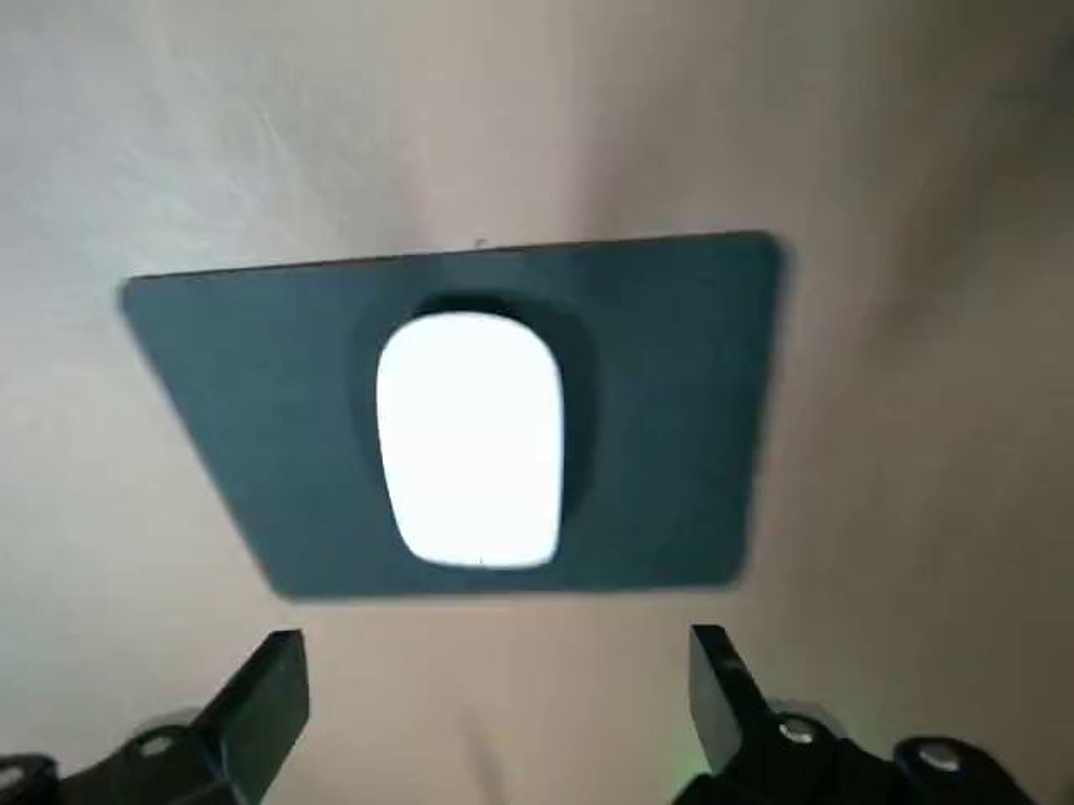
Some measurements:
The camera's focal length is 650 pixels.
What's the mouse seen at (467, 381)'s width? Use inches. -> 2.2 in
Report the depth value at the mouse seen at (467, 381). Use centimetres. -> 18.8 cm
